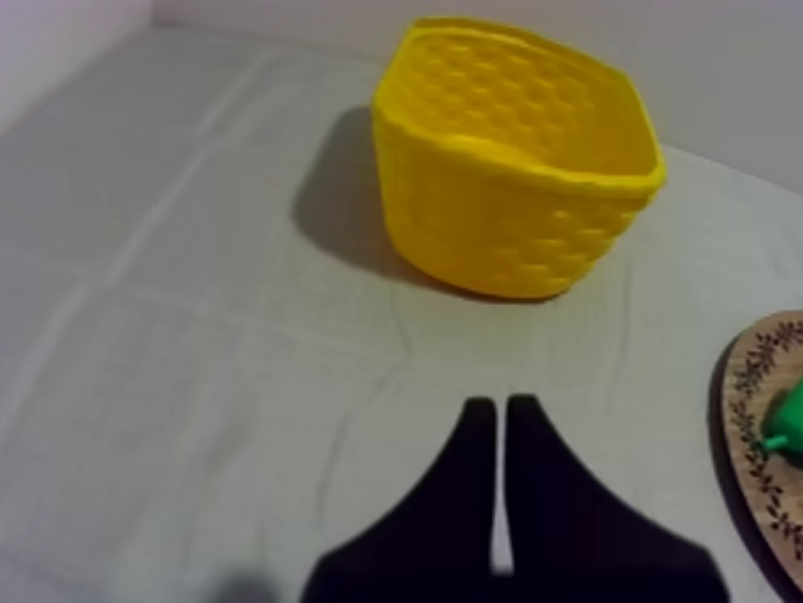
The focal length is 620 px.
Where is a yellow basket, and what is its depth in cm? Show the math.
Position in the image: (499, 226)
Endpoints: (372, 115), (636, 214)
Span in pixels = √((636 − 372)² + (214 − 115)²) = 282 px
Real span ≈ 17.6 cm
Depth = focal length × real span / span in pixels = 620 × 17.6 / 282 = 38.7 cm
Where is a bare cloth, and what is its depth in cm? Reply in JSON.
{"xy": [196, 321], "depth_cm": 35.4}
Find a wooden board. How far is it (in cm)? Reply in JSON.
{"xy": [749, 465], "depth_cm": 36.4}
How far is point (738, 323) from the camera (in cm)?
49.5
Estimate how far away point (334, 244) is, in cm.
43.9
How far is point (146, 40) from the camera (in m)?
0.60
